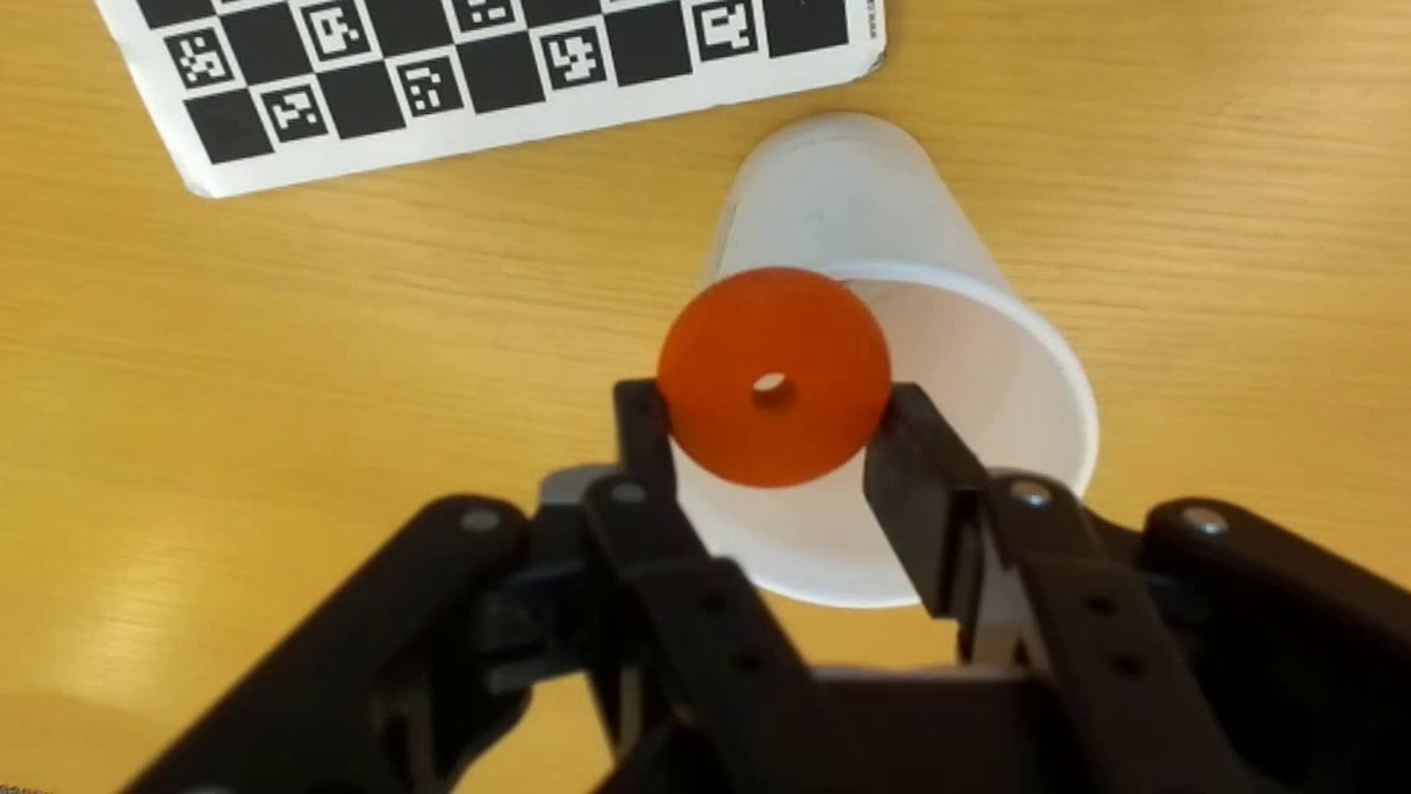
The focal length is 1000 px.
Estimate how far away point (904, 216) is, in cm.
19.7
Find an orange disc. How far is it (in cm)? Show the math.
Position in the image: (775, 350)
Opposite edges: (745, 272), (806, 483)
Size in pixels = √((806 - 745)² + (483 - 272)²) = 220 px
True size ≈ 3.6 cm
Distance = focal length · true size / size in pixels = 1000 · 3.6 / 220 = 16.4 cm
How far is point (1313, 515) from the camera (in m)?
0.327
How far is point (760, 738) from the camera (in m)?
0.077
